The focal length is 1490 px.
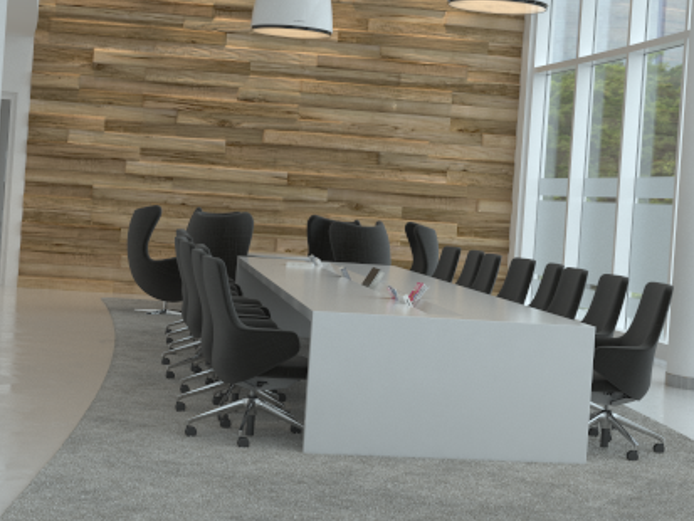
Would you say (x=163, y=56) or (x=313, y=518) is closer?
(x=313, y=518)

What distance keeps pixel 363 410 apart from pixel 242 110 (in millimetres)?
11464

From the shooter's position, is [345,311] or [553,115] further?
[553,115]

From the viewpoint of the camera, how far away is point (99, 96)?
1861 centimetres

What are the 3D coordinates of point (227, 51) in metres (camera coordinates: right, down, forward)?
(-1.49, -2.63, 18.73)

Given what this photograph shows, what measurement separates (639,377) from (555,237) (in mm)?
10150

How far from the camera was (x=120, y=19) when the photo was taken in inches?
732

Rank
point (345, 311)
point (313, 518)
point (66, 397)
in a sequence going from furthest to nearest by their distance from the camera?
1. point (66, 397)
2. point (345, 311)
3. point (313, 518)

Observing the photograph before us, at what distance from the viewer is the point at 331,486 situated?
6.78 meters

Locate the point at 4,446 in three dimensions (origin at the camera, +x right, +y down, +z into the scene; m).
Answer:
(-1.67, 0.90, 7.40)

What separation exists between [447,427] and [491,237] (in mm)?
11564

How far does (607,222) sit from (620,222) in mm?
718

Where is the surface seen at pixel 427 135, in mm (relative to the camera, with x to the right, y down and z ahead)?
(1037, -1606, 19029)

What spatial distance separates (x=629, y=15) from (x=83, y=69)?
22.6 feet

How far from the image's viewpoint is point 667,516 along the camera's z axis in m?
6.56

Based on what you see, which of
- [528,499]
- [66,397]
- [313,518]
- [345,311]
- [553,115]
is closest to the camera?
[313,518]

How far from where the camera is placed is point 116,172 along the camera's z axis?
18.7 metres

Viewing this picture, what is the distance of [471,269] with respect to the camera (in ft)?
42.8

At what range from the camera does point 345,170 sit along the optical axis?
62.2ft

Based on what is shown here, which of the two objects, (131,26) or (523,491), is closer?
(523,491)

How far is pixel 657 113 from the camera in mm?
15278

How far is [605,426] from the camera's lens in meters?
8.35

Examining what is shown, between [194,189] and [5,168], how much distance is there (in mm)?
2330
